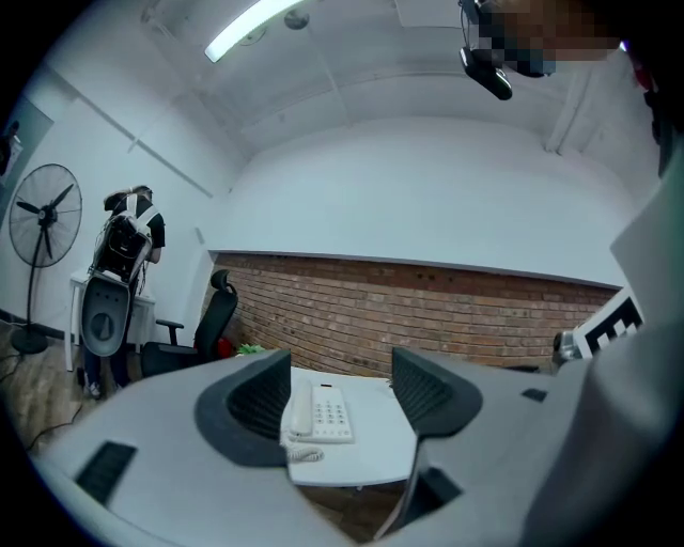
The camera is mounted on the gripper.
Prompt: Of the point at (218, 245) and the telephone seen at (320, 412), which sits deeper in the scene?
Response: The point at (218, 245)

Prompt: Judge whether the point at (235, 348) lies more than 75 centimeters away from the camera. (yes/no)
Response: Yes

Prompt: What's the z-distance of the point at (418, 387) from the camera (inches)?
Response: 2.5 inches

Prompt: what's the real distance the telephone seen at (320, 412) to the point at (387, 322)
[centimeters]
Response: 66.7 centimeters

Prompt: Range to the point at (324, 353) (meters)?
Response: 0.984 meters

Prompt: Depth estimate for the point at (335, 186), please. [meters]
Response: 1.210 meters

